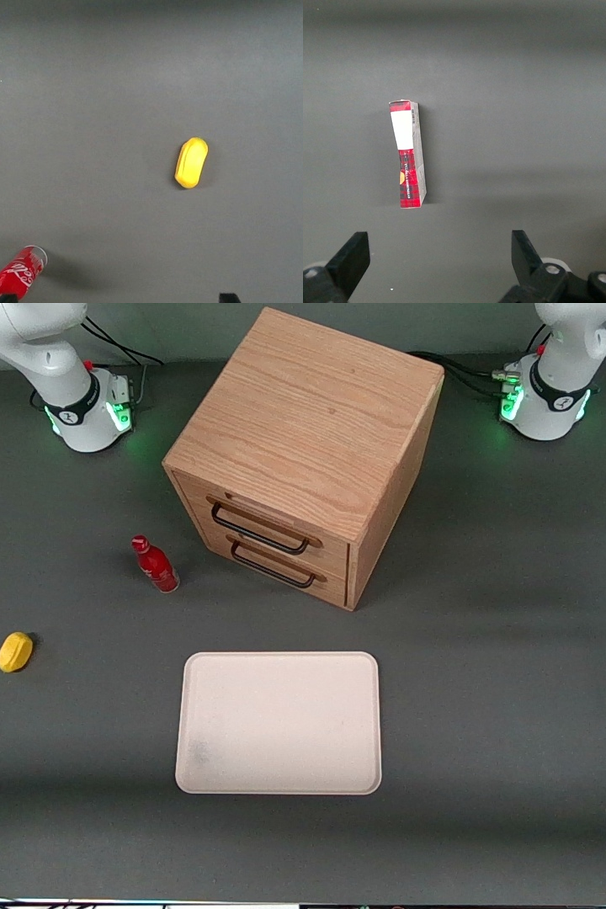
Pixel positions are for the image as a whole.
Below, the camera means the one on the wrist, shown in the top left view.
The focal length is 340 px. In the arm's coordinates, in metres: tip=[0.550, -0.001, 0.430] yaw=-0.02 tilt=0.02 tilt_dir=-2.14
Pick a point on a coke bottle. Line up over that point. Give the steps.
Coke bottle: at (20, 270)
Going straight down, the gripper lands at: (135, 177)
Offset right in the picture ~ -0.177 m
Offset up in the picture ~ -0.132 m
Picture right, in the arm's axes = (cos(yaw), sin(yaw)) = (cos(-0.02), sin(-0.02)) = (1.000, -0.020)
Picture up, in the arm's axes = (-sin(yaw), cos(yaw)) = (0.020, 1.000)
Move = offset right * picture right + offset up * picture up = -0.177 * (1.000, -0.020) + (-0.132) * (0.020, 1.000) = (-0.180, -0.128) m
New position = tip + move = (0.550, -0.001) + (-0.180, -0.128) = (0.370, -0.129) m
Distance to move = sqrt((-0.180)**2 + (-0.128)**2) = 0.221 m
Lined up before moving (within 0.02 m)? 0.221 >= 0.02, so no
